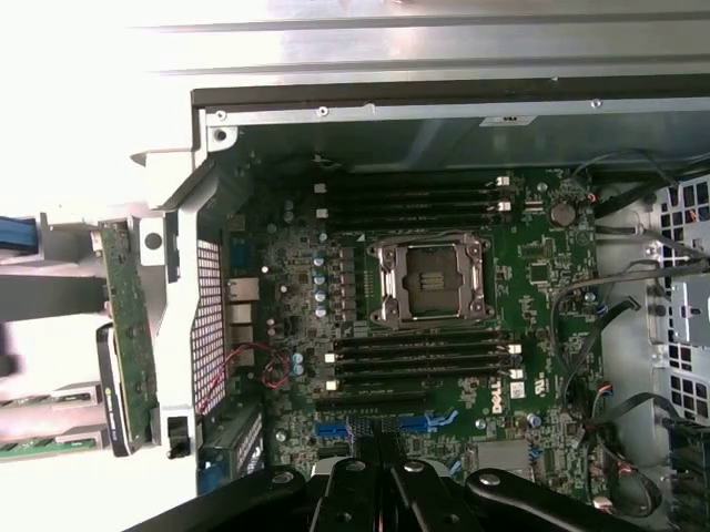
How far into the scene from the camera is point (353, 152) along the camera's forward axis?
1.023ft

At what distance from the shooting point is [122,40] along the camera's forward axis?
382mm

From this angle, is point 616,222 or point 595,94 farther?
point 616,222

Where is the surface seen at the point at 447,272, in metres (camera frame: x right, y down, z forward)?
(0.077, 0.001, 0.362)

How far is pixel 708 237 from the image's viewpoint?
335 millimetres

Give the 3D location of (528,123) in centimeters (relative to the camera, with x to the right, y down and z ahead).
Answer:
(10.6, -9.0, 26.4)

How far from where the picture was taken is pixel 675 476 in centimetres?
33.0

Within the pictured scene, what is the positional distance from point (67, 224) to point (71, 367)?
6.57 inches

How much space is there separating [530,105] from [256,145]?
6.36 inches

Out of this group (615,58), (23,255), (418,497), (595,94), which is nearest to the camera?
(418,497)

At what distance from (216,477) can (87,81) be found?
1.157ft

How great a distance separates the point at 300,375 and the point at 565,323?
22.5 centimetres

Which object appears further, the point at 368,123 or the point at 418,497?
the point at 368,123

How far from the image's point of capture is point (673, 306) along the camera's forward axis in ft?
0.973

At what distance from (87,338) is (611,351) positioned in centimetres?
45.1

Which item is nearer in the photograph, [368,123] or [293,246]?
[368,123]

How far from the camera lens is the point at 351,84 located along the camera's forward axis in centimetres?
21.7

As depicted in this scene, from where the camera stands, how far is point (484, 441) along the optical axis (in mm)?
361

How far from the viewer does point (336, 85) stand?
21.6 centimetres

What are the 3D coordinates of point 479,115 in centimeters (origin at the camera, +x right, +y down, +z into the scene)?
(6.7, -8.3, 23.3)

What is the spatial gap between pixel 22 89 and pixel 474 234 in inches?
16.20

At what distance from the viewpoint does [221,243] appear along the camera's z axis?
329mm

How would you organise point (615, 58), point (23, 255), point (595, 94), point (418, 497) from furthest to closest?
point (615, 58) → point (23, 255) → point (595, 94) → point (418, 497)
